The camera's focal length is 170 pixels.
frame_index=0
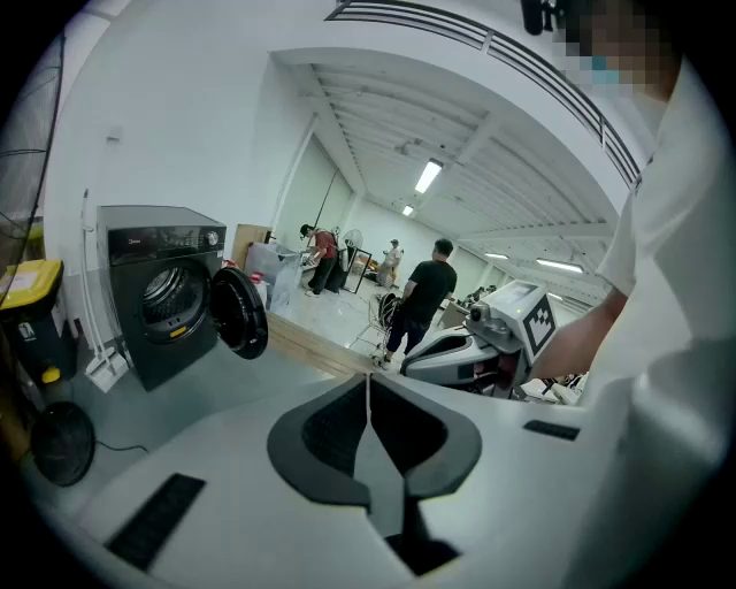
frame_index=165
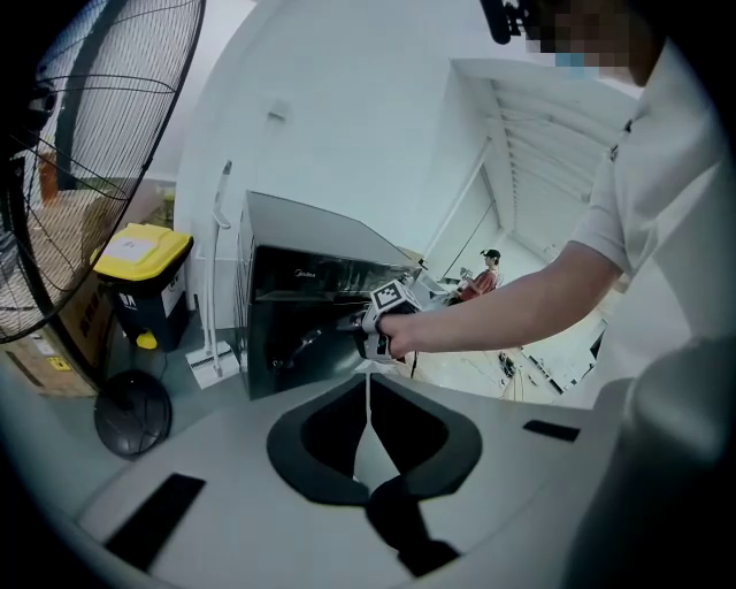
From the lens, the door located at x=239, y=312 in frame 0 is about 68 centimetres away.
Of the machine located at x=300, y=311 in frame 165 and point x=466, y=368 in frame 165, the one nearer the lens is the machine located at x=300, y=311 in frame 165.
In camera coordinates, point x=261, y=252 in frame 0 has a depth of 182 centimetres.
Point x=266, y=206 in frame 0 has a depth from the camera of 188 centimetres.
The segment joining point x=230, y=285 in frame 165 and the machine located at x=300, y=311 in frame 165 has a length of 67 centimetres.
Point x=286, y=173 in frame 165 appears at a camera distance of 76 centimetres.
